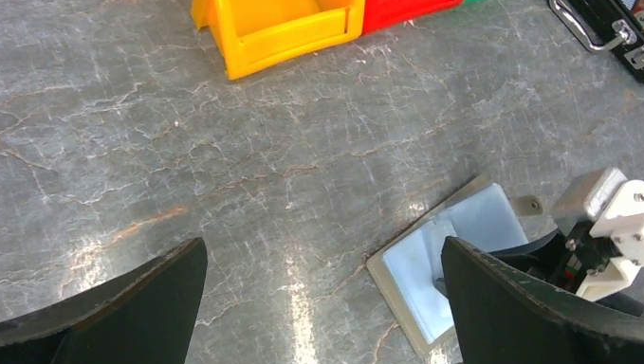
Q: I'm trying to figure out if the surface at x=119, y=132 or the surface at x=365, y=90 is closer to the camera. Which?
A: surface at x=119, y=132
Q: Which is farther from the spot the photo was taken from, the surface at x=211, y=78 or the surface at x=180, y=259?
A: surface at x=211, y=78
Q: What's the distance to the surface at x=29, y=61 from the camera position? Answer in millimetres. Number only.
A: 281
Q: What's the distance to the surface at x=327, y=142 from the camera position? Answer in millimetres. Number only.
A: 354
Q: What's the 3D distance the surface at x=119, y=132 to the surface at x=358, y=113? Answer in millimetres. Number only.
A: 194
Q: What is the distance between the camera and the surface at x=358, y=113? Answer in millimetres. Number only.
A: 370
